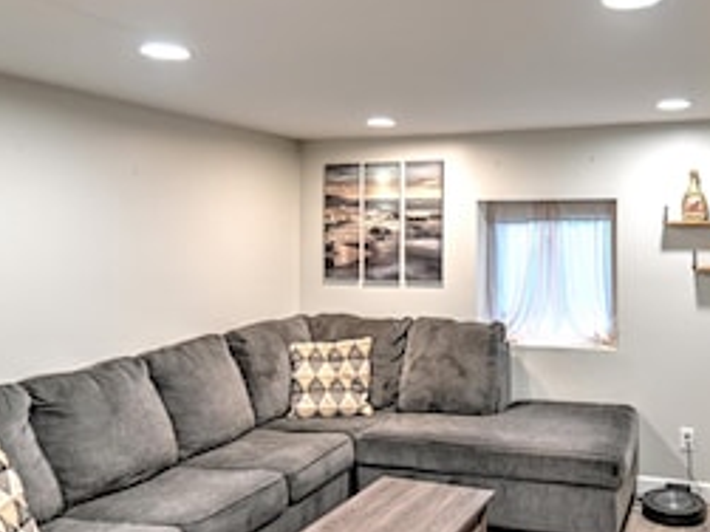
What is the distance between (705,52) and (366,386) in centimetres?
300

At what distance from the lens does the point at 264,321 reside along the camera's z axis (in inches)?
199

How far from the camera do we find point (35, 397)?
332 cm

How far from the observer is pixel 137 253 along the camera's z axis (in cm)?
405

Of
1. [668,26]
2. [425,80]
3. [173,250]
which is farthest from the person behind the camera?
[173,250]

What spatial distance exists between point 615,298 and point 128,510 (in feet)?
9.71

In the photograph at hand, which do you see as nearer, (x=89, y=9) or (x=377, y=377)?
(x=89, y=9)

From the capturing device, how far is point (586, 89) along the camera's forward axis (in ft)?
10.0

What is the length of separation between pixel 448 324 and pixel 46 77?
2.65 m

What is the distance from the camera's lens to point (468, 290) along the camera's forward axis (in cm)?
472

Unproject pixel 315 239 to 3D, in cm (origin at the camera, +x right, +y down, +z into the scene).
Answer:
(-24, -23, 538)

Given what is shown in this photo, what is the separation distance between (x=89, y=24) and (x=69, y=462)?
1.86 meters

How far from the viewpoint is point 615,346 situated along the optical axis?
4234mm

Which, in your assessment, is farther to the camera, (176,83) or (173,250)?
(173,250)

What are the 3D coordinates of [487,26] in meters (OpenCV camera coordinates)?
(0.46, -0.81, 2.17)

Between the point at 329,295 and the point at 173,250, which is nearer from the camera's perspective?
the point at 173,250

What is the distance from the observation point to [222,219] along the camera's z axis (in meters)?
4.65

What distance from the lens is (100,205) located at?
382 cm

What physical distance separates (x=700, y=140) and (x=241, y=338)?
3139mm

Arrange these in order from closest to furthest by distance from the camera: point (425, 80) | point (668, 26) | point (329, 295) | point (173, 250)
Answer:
point (668, 26) < point (425, 80) < point (173, 250) < point (329, 295)

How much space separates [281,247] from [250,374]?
1161 mm

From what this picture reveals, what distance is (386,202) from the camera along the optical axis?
16.5ft

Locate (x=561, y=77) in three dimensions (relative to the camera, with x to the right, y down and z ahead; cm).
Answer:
(94, -85, 285)
